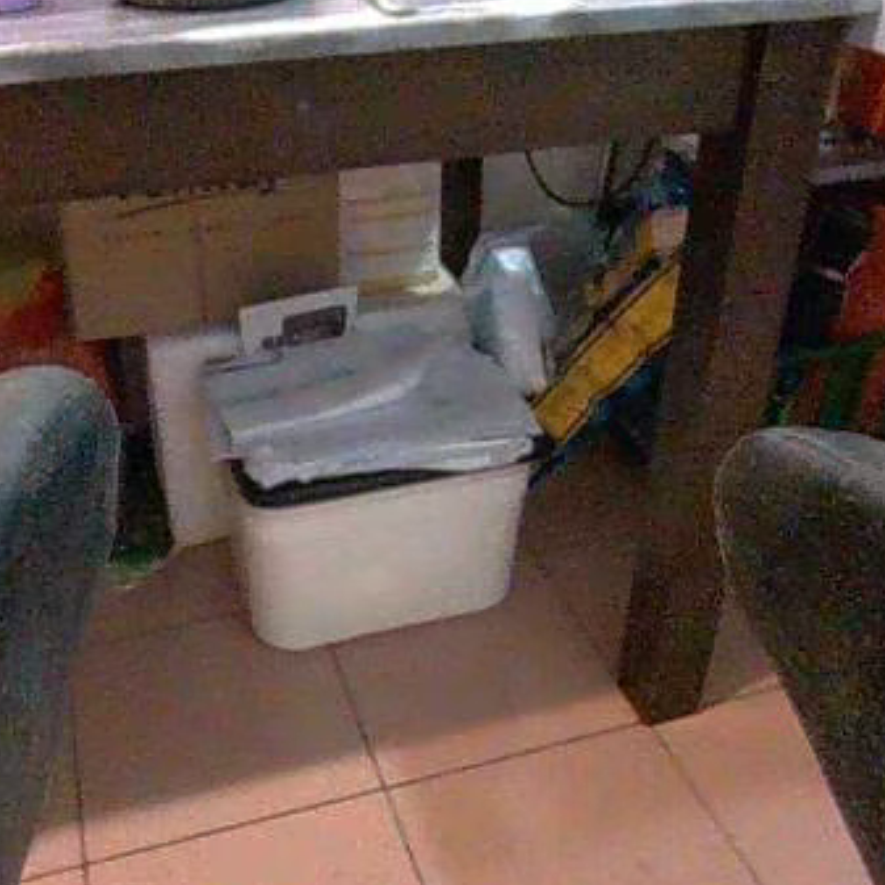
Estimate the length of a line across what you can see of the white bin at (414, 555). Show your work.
Physical size ≈ 29.7 cm
Edges: (242, 567), (512, 549)
Size in pixels = √((512 − 242)² + (567 − 549)²) = 271 px
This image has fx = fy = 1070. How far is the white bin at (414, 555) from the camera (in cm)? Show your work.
Distance from the camera = focal length × physical size / size in pixels = 1070 × 29.7 / 271 = 117.3 cm
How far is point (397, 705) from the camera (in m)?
1.092
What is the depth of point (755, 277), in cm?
81.2
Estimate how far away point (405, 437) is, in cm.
107.0
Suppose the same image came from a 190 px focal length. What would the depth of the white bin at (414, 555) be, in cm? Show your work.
Distance from the camera = focal length × physical size / size in pixels = 190 × 29.7 / 271 = 20.8 cm
